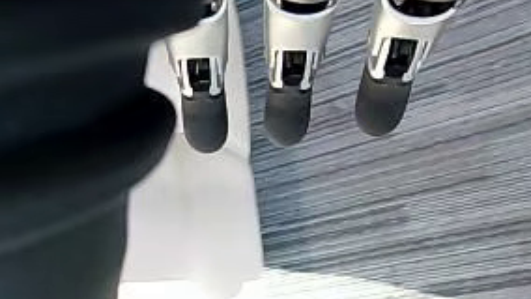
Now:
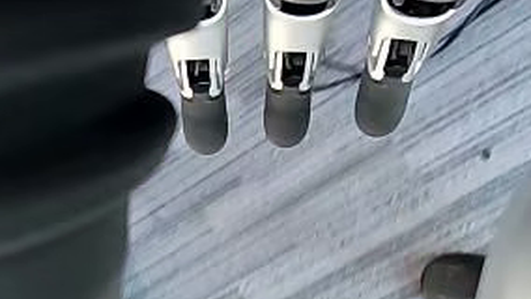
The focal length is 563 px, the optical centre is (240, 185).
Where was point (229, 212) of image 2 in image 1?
[417, 120]
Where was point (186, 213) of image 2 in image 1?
hidden
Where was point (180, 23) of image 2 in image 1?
on the gripper
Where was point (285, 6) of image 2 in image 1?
on the gripper
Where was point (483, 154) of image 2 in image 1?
out of view
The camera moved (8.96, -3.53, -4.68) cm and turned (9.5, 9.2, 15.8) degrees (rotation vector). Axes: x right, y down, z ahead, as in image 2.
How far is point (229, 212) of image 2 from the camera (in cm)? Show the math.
Match in image 1: (417, 120)
Lens distortion: small
With the camera's turn undone = (417, 120) rotated by (-9.5, -9.2, -15.8) degrees = (311, 182)
Shift in x = 311 − 229 = 82 px
Pixels from centre = 311 − 240 = 71 px
Depth = (focal length × move right − pixels from centre × move ahead) / shift = (563 × 8.96 − 71 × (-4.68)) / 82 = (5044.48 − (-332.28)) / 82 = 5376.76 / 82 = 65.6 cm
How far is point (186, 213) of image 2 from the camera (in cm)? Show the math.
Match in image 1: hidden, so can't triangulate
Depth by eye ≈ 68.0 cm
